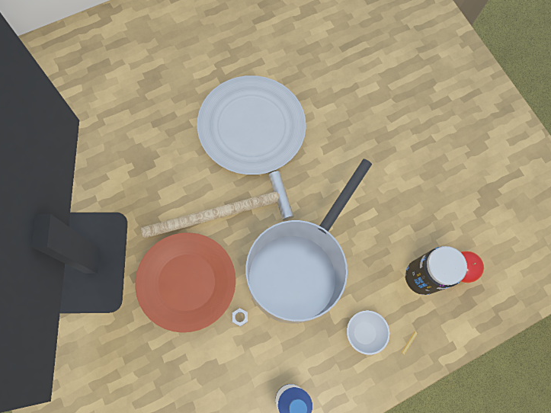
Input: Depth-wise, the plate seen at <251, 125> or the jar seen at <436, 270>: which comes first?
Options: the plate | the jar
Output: the jar
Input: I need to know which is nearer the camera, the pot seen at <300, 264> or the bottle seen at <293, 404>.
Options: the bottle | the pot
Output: the bottle
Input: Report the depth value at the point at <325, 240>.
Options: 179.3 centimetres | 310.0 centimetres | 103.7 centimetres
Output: 103.7 centimetres
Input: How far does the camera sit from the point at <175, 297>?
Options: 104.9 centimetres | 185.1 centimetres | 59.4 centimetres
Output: 104.9 centimetres
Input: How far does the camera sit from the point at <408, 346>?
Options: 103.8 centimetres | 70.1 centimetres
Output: 103.8 centimetres
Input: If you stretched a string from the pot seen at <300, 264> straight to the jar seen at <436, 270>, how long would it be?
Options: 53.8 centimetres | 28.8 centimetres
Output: 28.8 centimetres
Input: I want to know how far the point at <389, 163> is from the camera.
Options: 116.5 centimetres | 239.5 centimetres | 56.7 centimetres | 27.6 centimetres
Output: 116.5 centimetres
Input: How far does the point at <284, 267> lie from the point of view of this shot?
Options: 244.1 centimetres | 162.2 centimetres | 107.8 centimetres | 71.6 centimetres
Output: 107.8 centimetres
